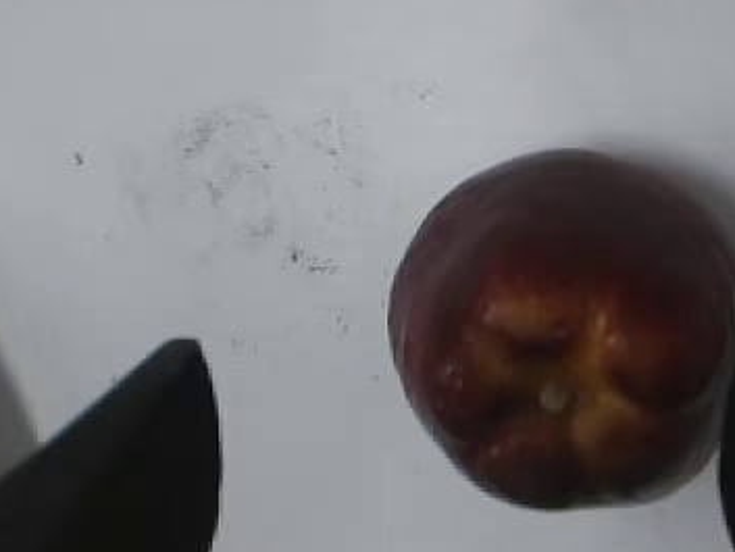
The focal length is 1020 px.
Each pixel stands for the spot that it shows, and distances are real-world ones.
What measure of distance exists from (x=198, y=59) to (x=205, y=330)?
68 millimetres

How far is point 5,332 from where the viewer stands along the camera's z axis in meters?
0.286

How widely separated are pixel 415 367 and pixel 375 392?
3.15 inches

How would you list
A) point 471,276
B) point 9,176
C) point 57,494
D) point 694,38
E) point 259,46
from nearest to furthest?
point 57,494 → point 471,276 → point 694,38 → point 259,46 → point 9,176

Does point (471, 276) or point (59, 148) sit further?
point (59, 148)

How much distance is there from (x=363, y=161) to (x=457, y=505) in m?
0.087

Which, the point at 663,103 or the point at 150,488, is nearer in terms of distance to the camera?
the point at 150,488

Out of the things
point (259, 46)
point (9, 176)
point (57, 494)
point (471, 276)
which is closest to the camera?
point (57, 494)

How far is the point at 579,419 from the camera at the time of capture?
6.31 inches

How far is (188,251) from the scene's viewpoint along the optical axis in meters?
0.265

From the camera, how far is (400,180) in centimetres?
24.4

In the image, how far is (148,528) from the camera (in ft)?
0.331

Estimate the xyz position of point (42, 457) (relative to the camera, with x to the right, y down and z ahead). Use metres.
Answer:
(-0.028, 0.016, 0.095)

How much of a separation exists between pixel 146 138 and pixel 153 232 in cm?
2.4

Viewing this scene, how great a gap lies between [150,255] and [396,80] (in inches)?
3.11

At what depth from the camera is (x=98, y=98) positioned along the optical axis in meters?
0.265

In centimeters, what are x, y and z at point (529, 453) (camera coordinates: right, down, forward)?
(2.6, 2.8, 16.3)

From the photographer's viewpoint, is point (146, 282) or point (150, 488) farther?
point (146, 282)

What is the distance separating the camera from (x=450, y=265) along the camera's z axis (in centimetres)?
17.7

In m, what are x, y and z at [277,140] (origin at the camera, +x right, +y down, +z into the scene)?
(-0.022, -0.033, 0.252)

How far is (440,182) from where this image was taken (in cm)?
24.1

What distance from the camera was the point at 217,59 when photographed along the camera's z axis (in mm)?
253

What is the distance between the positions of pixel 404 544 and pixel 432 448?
0.086 feet
